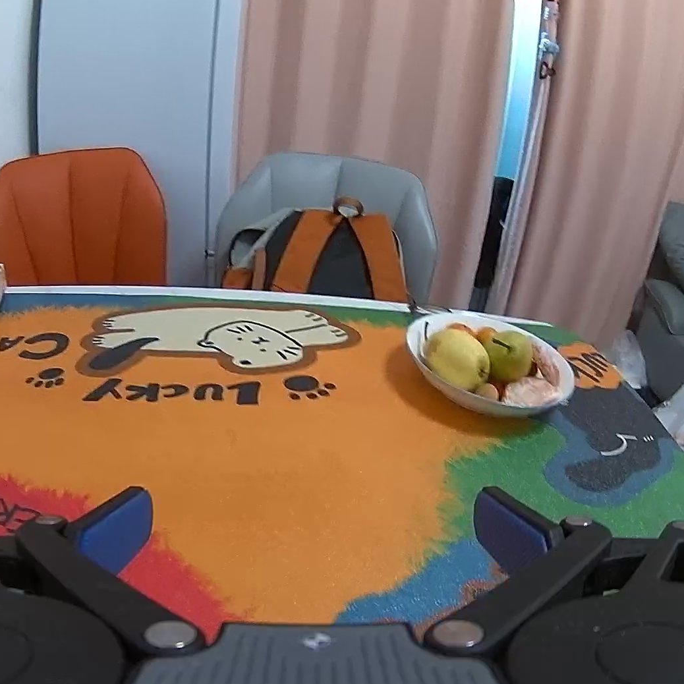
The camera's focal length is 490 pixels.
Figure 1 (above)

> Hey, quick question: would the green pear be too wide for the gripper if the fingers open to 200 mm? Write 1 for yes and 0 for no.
0
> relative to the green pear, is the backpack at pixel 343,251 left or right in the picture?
left
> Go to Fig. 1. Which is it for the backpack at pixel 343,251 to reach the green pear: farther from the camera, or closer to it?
closer
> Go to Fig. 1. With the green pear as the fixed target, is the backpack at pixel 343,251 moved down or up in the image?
down
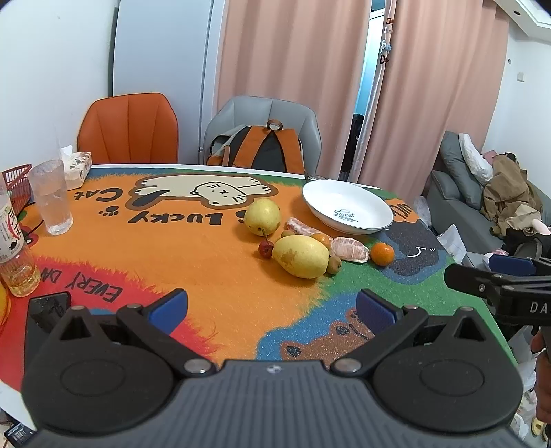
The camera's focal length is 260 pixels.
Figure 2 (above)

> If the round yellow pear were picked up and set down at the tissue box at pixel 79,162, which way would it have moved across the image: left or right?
left
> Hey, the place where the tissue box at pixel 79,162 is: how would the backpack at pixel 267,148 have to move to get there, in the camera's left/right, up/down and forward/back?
left by 473 mm, then down by 125 mm, then back by 408 mm
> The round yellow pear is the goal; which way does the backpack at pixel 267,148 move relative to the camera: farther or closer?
closer
